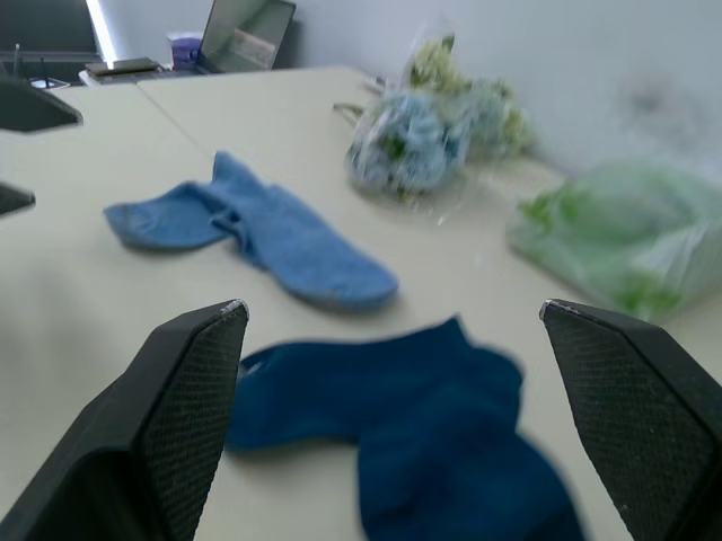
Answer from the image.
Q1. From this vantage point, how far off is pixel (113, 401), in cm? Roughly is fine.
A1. 6 centimetres

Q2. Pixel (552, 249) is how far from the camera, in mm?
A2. 395 millimetres

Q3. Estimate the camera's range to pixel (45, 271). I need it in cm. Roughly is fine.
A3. 31 centimetres

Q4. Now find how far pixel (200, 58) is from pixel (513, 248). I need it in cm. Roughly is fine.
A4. 108 centimetres

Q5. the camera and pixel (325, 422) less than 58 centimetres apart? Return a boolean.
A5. true

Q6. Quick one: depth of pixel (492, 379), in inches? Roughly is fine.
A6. 11 inches

